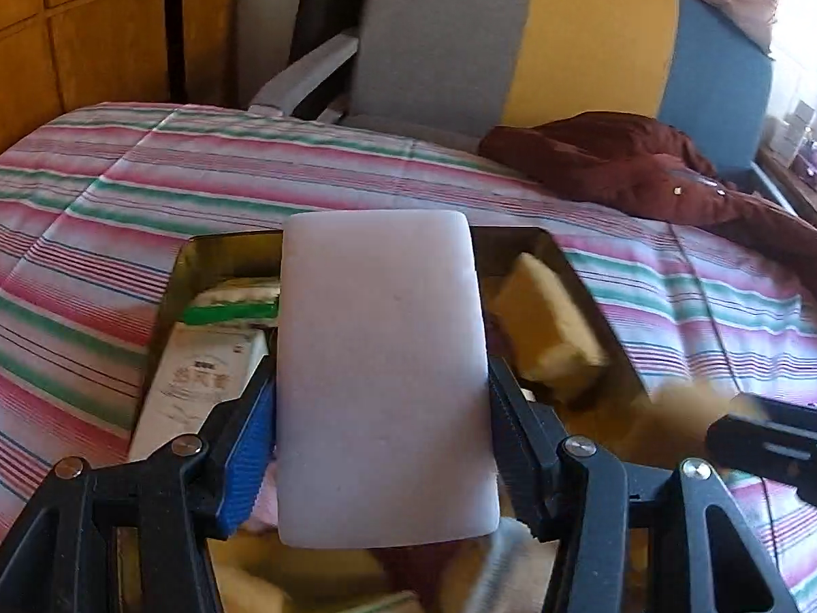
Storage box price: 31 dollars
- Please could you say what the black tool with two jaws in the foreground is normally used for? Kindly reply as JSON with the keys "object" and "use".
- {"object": "gripper", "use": "grasping and holding objects"}
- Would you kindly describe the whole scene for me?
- A black gripper with blue on its inner side is holding a pale, rounded rectangular block above an open box of assorted items. The box rests on a surface covered with a pink, green and white striped cloth. Behind it are a grey, yellow and blue panel, some dark red fabric and a wooden surface.
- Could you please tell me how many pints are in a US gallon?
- Eight pints
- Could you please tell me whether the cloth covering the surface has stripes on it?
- Yes, the cloth is striped.
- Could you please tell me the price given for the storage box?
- The storage box is priced at 31 dollars.
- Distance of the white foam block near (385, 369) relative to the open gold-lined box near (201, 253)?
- Approximately 21.1cm.
